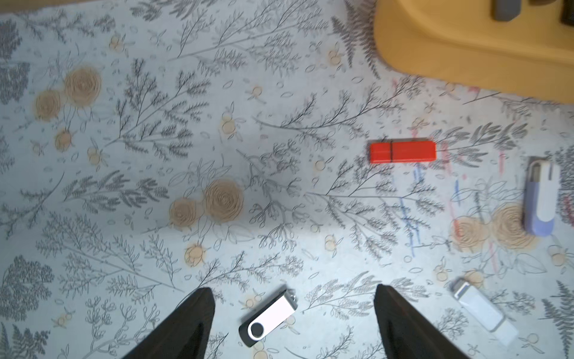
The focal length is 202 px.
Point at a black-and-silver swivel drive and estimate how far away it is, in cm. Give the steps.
Pixel: (269, 313)
Edge pixels: (242, 339), (294, 296)
Span in the image = sqrt((294 - 242)**2 + (339 - 296)**2) = 67 px
Physical span ~ 5.7 cm
Depth = focal length * physical span / span in the image = 202 * 5.7 / 67 = 17.2 cm
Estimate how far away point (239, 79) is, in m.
0.195
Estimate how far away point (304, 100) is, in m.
0.191
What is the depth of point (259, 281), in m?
0.187
